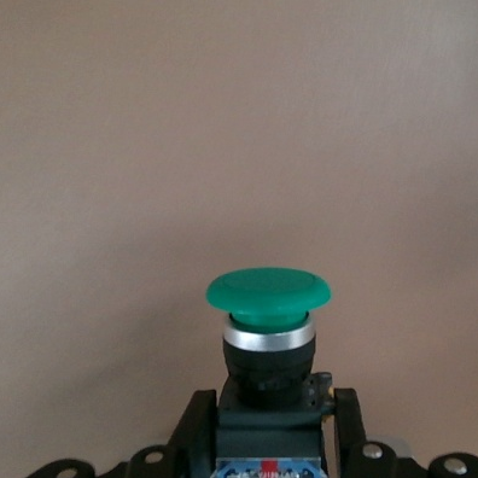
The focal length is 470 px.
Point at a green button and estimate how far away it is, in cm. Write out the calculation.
Location: (270, 301)
Opposite edges: (208, 300), (328, 300)
Size in pixels = 328 - 208 = 120 px
Real size ≈ 3.8 cm
Depth = focal length * real size / size in pixels = 470 * 3.8 / 120 = 14.9 cm
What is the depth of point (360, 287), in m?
0.335
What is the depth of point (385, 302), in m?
0.338
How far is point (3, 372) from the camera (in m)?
0.330
